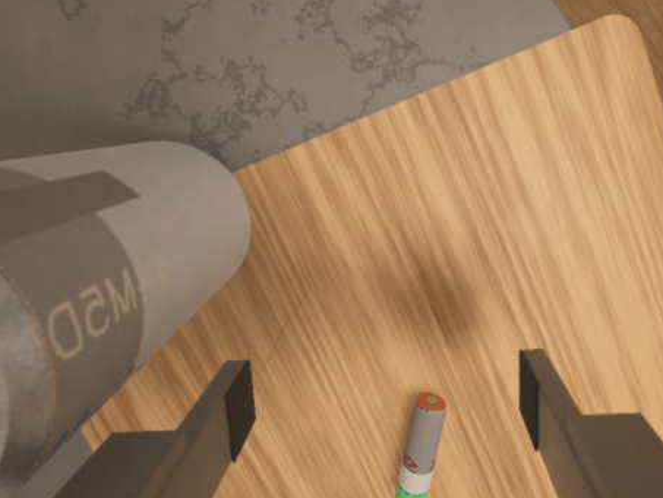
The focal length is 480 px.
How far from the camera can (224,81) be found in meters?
0.193

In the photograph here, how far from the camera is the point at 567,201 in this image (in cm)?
18.5

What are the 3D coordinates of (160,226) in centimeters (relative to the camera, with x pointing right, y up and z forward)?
(-4.4, 0.7, 13.6)

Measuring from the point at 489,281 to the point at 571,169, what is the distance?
2.30 inches

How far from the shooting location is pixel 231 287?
0.216 metres

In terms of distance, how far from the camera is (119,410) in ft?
0.790

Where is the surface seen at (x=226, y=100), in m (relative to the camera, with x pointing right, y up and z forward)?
(-0.041, 0.060, 0.195)

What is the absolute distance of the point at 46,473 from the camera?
0.843ft

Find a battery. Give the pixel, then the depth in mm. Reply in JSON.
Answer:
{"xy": [420, 451], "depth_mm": 211}

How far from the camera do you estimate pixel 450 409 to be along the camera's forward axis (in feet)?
0.719

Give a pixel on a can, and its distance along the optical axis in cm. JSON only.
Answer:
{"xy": [31, 309], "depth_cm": 9.2}

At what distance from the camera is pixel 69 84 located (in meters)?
0.202

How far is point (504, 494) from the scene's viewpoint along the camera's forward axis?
228 millimetres
